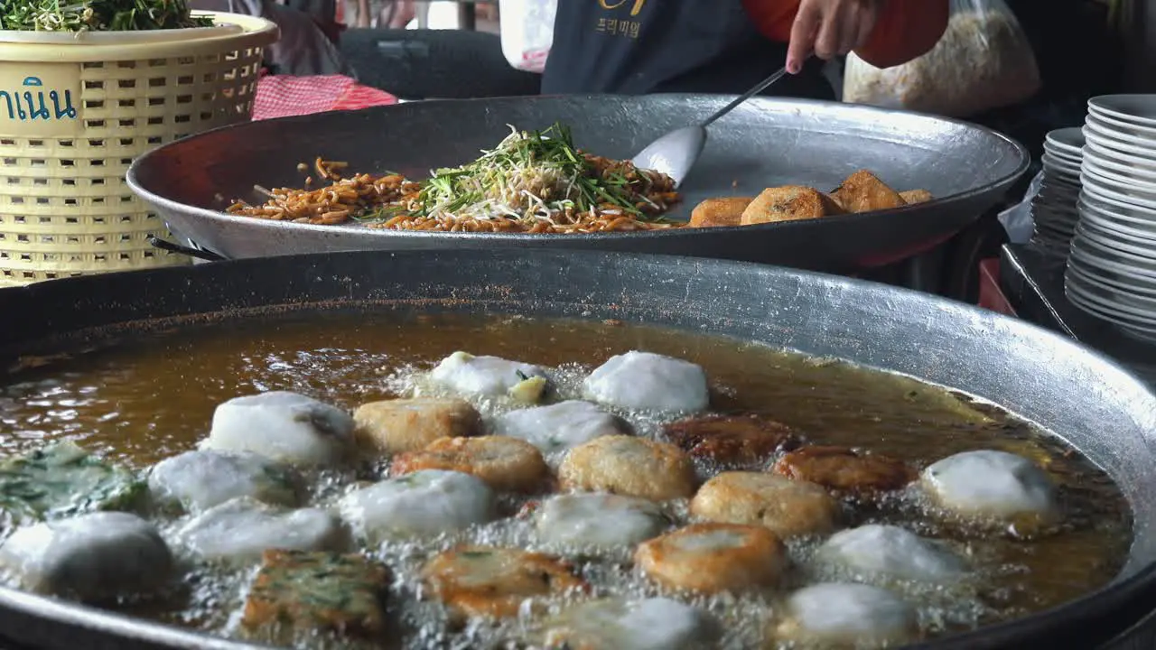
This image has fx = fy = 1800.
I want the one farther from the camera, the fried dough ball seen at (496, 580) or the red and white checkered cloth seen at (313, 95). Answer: red and white checkered cloth
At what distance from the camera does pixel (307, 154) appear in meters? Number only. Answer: 1.564
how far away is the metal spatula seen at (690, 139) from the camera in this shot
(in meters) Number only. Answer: 1.595
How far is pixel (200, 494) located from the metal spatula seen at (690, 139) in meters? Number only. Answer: 0.746
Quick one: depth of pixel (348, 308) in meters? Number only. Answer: 1.179
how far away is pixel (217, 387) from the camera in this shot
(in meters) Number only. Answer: 1.089
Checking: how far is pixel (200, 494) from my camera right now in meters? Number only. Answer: 0.961
